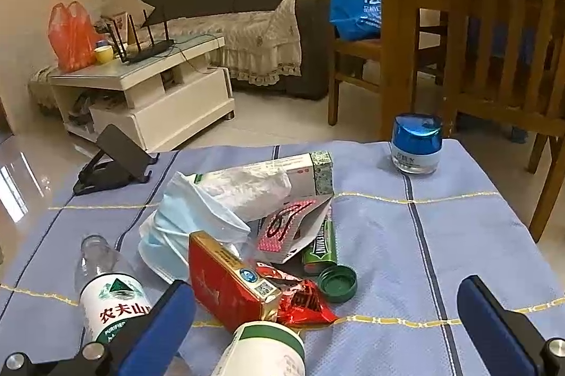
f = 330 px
Could a parallel gripper set to 40 millimetres close around the blue-topped jar? Write 1 for yes and 0 for no.
0

The green lid at (337, 283) from the blue-topped jar at (416, 135), distance?
around 206 millimetres

